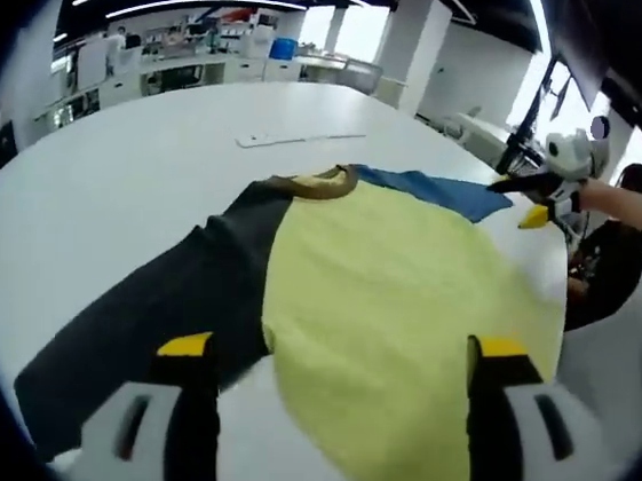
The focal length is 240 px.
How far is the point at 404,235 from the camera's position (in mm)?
288

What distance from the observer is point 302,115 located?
0.557 meters

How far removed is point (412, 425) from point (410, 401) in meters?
0.021

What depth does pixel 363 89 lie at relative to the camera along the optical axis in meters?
2.328

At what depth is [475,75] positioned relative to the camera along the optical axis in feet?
10.385

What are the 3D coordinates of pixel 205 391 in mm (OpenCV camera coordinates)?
(-46, 58, 72)

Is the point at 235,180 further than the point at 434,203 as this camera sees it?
No

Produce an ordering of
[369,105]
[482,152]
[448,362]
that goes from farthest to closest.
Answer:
[482,152]
[369,105]
[448,362]

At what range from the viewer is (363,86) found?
7.570ft

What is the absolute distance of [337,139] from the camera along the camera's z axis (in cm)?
47.9

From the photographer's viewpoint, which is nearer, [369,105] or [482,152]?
[369,105]

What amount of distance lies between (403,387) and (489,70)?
538.0 cm

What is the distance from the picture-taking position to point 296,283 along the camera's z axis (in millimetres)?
210

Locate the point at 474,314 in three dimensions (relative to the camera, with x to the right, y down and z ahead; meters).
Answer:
(0.168, 0.084, 0.219)

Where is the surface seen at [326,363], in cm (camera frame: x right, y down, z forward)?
(0.3, 9.2, 16.4)

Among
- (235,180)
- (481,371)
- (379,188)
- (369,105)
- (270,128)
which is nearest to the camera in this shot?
(481,371)

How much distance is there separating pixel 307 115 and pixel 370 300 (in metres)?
0.524

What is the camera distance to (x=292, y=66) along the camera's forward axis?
196.8 cm

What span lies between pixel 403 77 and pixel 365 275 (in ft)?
14.823

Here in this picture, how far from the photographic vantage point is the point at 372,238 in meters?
0.272

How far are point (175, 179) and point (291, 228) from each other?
0.193 m

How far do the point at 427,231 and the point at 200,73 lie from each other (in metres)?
3.287
